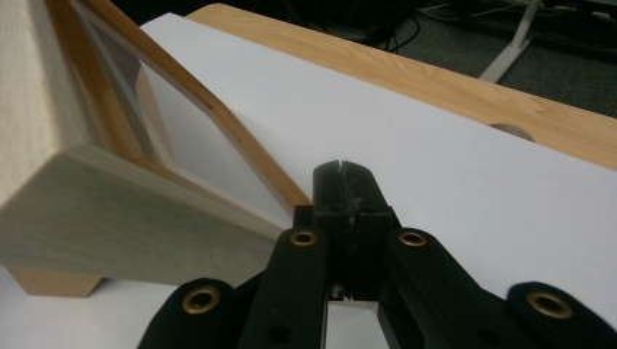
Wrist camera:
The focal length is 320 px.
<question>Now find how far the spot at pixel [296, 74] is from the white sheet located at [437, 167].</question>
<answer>Roughly 20.2 cm.</answer>
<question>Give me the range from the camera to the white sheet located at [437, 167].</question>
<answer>Roughly 27.2 cm.</answer>
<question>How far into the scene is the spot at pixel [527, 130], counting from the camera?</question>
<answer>Roughly 31.7 cm.</answer>
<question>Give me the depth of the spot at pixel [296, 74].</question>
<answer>Roughly 38.2 cm.</answer>
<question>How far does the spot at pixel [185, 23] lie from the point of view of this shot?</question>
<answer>Roughly 50.7 cm.</answer>
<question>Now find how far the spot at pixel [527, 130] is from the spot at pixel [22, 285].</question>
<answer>Roughly 45.5 cm.</answer>
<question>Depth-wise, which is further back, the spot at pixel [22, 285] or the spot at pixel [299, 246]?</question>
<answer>The spot at pixel [22, 285].</answer>
